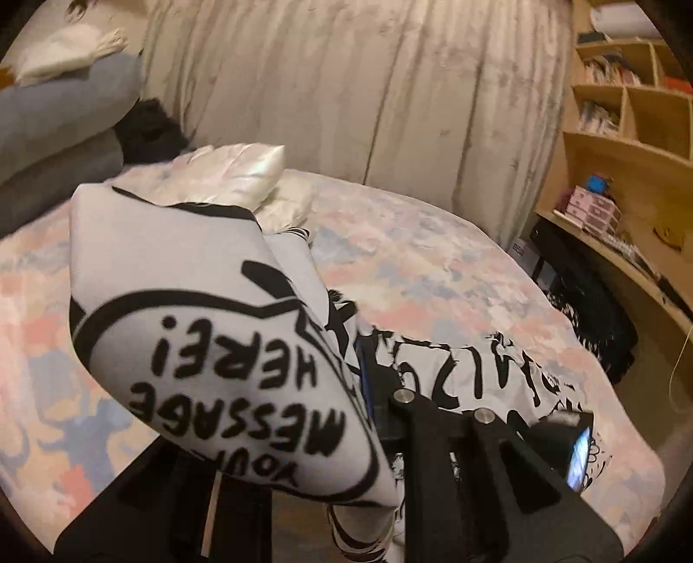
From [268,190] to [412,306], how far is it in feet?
1.052

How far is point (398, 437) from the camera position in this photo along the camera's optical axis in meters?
0.072

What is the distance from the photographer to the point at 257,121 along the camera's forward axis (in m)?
1.206

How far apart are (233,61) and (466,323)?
1641 mm

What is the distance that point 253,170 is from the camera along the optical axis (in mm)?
394

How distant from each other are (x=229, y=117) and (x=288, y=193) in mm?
1145

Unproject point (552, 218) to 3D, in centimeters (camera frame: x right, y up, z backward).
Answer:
(113.4, 31.7, -109.2)

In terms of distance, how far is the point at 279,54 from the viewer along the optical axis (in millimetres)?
1026

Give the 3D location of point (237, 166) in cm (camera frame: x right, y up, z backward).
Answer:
(-17.6, 18.0, -38.5)

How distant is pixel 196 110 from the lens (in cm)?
113.6

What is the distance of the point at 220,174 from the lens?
0.365 metres

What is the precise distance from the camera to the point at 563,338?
1.622ft

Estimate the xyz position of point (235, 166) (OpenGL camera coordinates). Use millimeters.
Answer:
(-178, 181, -385)

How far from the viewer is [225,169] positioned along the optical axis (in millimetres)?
376

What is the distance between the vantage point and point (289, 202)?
0.463 meters

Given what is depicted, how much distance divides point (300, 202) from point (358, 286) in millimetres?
191
